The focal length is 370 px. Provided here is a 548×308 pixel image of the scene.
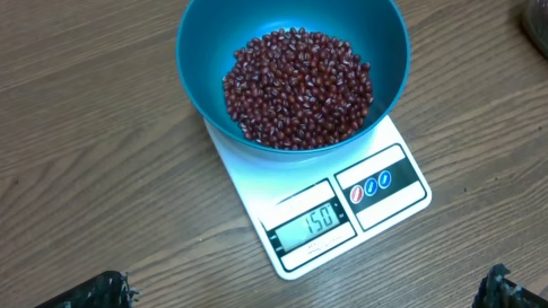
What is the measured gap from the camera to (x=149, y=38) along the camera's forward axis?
400 millimetres

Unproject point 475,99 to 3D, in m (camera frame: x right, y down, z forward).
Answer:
(0.208, -0.056, 0.361)

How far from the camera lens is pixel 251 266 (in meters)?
0.319

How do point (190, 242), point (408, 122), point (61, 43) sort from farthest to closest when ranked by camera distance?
point (61, 43)
point (408, 122)
point (190, 242)

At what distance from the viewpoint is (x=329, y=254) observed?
0.305 metres

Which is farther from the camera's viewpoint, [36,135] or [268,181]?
[36,135]

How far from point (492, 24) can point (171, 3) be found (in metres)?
0.356

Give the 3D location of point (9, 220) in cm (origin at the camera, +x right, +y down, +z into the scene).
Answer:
(-23.2, 5.9, 34.3)

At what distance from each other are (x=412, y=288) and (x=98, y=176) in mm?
301

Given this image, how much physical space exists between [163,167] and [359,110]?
0.188 meters

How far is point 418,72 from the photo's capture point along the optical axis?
374mm

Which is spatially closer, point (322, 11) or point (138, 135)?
point (322, 11)

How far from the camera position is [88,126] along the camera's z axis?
37.0cm

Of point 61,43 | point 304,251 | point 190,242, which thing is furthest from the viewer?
point 61,43

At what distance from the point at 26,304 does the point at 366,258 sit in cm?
28.8

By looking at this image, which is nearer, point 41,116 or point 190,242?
point 190,242

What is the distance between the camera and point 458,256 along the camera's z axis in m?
0.312

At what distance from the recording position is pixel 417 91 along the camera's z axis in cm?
36.6

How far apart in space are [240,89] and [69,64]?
7.72 inches

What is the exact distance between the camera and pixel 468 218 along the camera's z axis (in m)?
0.322

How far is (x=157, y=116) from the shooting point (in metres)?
0.370

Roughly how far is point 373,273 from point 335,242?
0.046 metres

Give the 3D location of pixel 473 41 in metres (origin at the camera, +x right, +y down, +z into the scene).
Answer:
(0.219, -0.124, 0.384)
